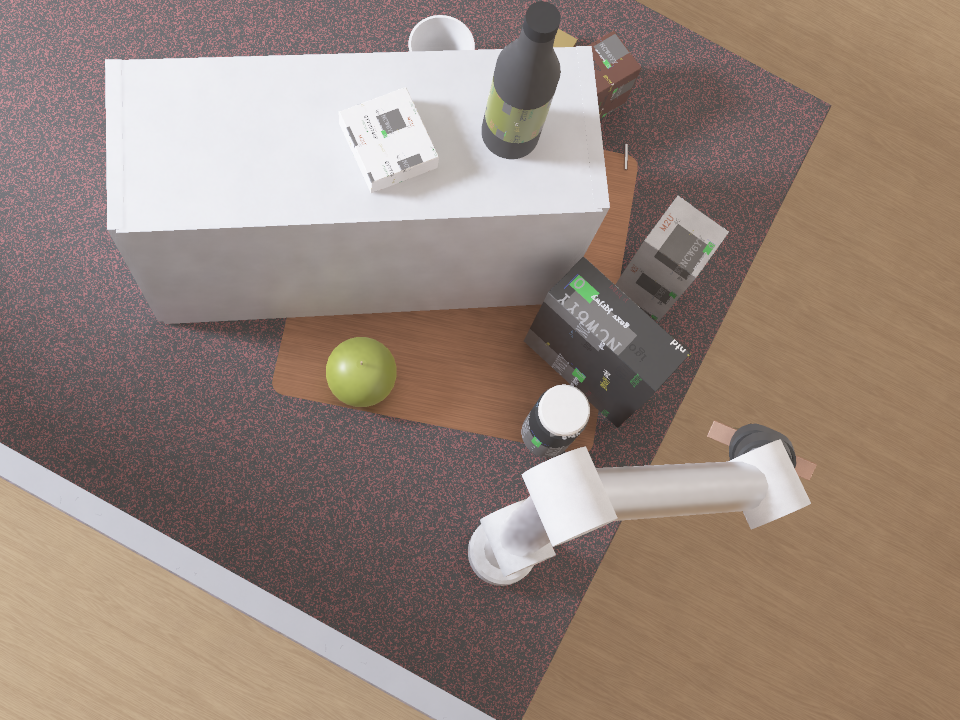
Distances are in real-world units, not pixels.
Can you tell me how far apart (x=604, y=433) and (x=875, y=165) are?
128.3 centimetres

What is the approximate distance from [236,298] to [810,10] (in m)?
1.654

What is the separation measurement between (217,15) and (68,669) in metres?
1.171

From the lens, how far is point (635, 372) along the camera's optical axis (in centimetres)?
135.6

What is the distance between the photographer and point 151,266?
1319mm

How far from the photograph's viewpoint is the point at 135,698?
2.158 m

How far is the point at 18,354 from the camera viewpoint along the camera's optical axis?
150.3cm

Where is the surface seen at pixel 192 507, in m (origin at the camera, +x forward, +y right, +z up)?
(1.478, -0.339, -0.174)

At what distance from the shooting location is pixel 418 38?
1.591 meters

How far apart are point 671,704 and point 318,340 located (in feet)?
3.582

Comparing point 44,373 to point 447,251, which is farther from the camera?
point 44,373

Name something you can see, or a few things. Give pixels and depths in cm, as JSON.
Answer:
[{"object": "jar", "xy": [555, 421], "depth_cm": 139.6}, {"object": "box", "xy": [603, 342], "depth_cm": 136.1}]

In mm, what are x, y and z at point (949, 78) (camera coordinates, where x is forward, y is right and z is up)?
(2610, 977, 586)

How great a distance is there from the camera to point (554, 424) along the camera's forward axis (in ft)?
4.576

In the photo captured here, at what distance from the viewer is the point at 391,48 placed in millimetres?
1648

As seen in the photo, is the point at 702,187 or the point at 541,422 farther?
the point at 702,187

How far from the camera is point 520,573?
4.795ft

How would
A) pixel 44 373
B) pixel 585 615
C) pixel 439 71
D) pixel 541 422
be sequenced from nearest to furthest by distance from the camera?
pixel 439 71 < pixel 541 422 < pixel 44 373 < pixel 585 615
